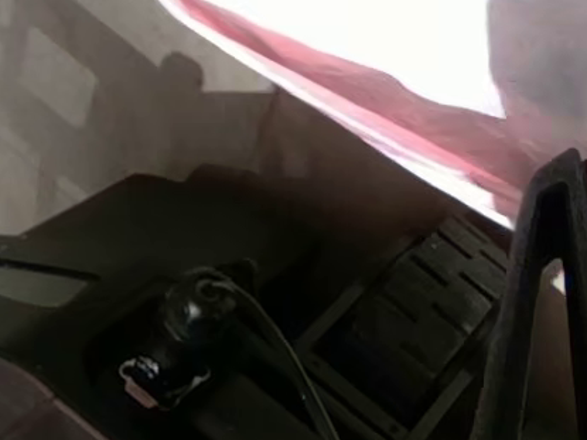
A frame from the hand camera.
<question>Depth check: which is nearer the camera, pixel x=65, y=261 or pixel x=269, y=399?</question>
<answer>pixel x=269, y=399</answer>
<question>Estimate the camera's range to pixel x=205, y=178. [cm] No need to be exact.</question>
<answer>70 cm</answer>
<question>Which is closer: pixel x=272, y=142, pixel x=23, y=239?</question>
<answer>pixel x=23, y=239</answer>
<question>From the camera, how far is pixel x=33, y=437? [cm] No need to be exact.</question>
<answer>45 cm</answer>
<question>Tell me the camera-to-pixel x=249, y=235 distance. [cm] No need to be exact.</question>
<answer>60 cm</answer>
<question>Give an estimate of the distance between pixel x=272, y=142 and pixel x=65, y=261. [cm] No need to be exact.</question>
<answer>19 cm</answer>
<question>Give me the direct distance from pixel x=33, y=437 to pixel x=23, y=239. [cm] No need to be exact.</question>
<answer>13 cm</answer>
